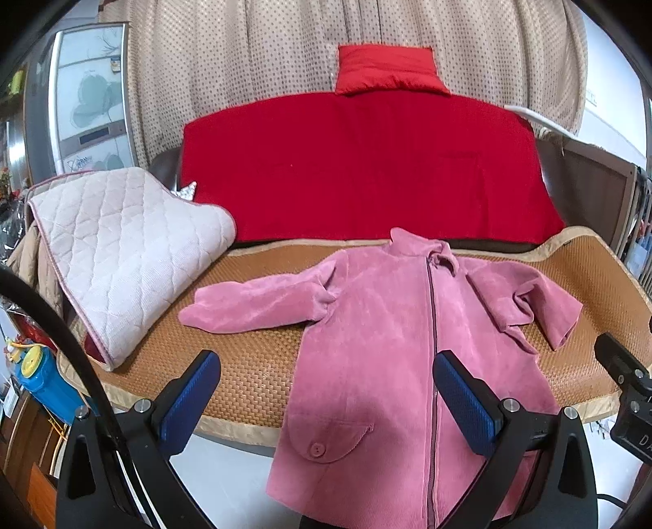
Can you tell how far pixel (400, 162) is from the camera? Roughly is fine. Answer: ~65 cm
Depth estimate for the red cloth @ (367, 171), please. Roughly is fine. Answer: ~68 cm
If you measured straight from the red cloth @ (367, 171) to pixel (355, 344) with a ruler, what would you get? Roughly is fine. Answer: ~53 cm
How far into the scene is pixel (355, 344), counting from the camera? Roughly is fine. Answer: ~36 cm
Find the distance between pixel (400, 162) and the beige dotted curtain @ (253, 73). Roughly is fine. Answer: ~75 cm
